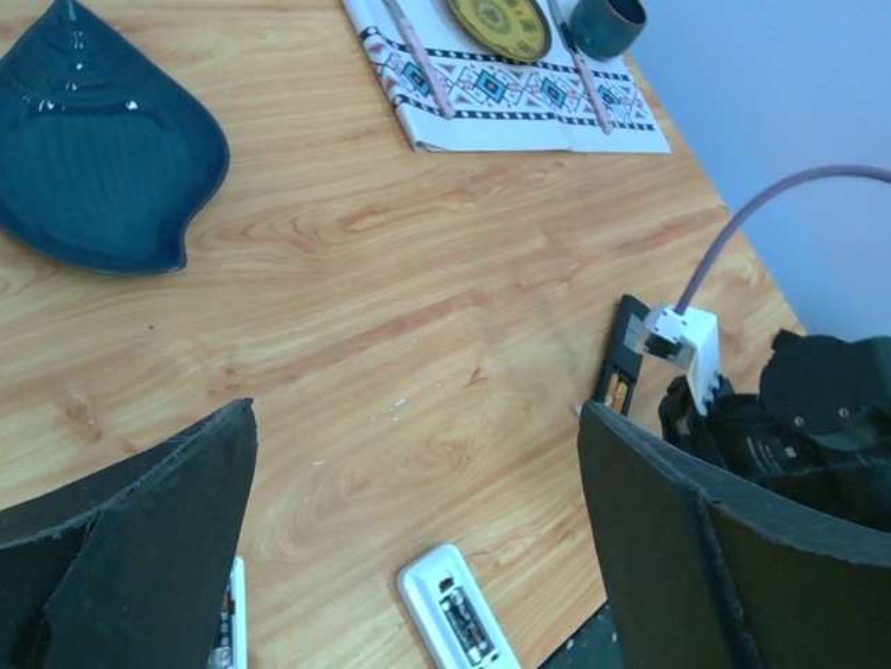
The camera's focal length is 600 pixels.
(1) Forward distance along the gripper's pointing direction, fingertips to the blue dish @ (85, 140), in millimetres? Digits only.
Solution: 274
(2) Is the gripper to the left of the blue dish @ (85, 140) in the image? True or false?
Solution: false
